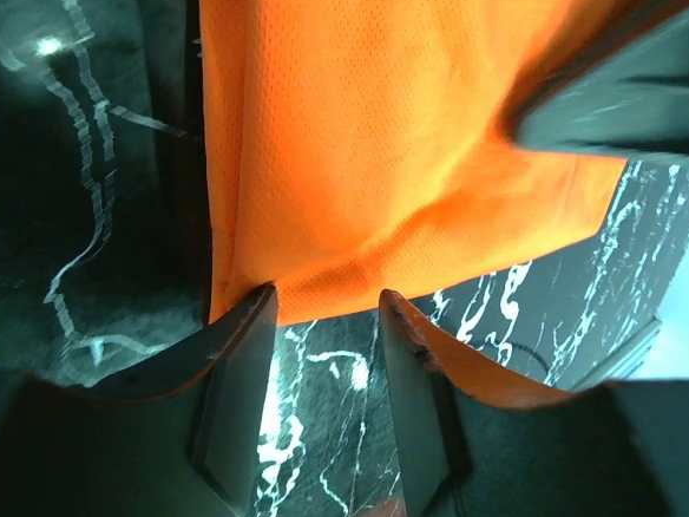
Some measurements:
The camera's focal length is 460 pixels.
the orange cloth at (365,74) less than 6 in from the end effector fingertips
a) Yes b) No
a
